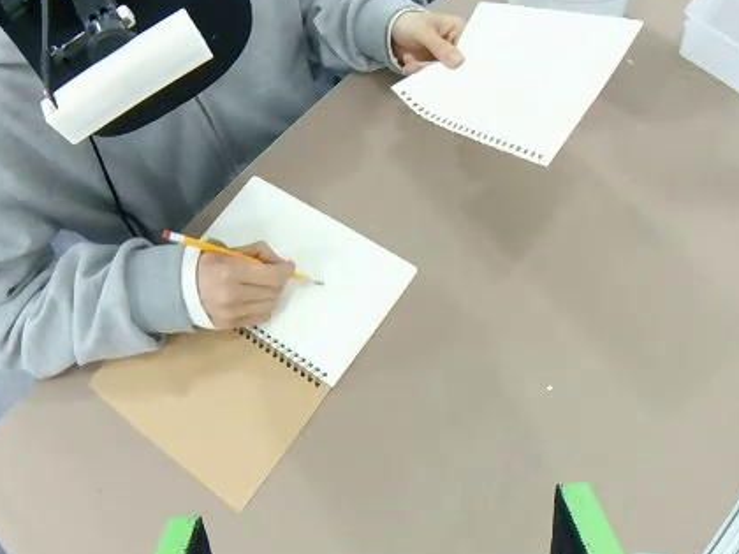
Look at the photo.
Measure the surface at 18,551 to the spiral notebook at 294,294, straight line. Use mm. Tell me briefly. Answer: Approximately 390mm.
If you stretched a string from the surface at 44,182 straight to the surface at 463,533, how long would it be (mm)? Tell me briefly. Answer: Best guess: 522mm.
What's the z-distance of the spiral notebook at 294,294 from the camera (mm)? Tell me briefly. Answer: Roughly 611mm.
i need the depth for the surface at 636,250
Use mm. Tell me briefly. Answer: Around 596mm.
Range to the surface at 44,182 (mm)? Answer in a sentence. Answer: The surface at 44,182 sits about 580mm away.
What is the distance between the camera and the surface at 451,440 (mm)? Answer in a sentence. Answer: It's about 543mm away.
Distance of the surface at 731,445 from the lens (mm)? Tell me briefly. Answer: 512mm from the camera.
